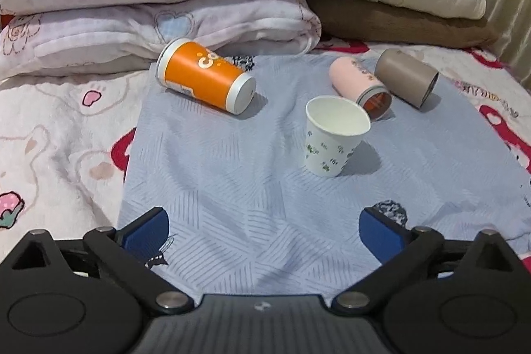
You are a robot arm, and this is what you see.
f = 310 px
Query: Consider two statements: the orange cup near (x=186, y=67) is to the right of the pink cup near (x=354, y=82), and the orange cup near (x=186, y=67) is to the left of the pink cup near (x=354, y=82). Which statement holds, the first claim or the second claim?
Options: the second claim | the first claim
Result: the second claim
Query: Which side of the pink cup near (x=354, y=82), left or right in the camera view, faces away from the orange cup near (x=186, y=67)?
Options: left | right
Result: right
